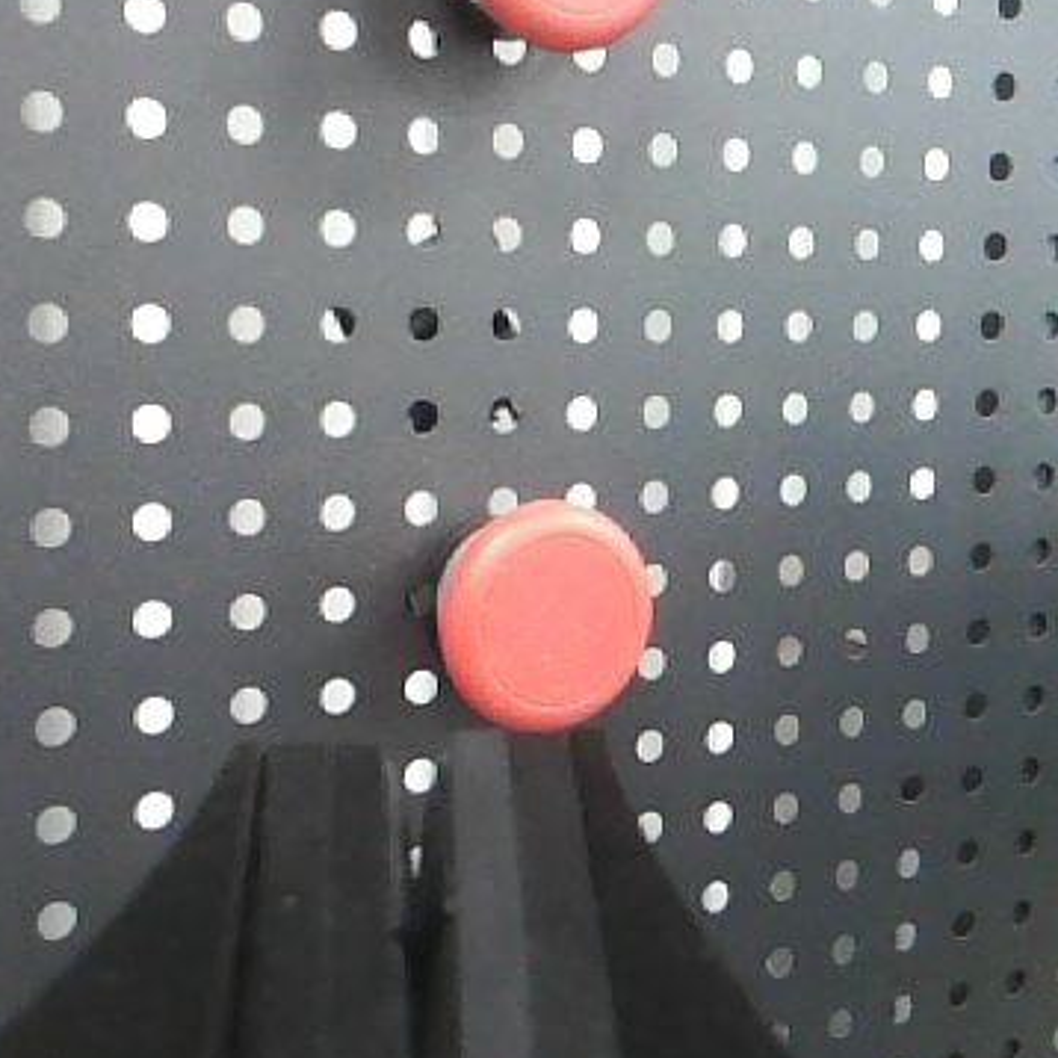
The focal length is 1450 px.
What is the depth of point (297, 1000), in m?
0.083
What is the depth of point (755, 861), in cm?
29.2
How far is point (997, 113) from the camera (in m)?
0.294
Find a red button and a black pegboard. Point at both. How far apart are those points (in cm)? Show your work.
Red button: pixel (542, 622), depth ≈ 23.9 cm
Black pegboard: pixel (36, 264), depth ≈ 22.3 cm
Offset in the image plane ≈ 9.7 cm
Depth offset = 23.9 − 22.3 = 1.6 cm
Distance = √(offset in the image plane² + depth offset²) = √(9.7² + 1.6²) = 9.8 cm
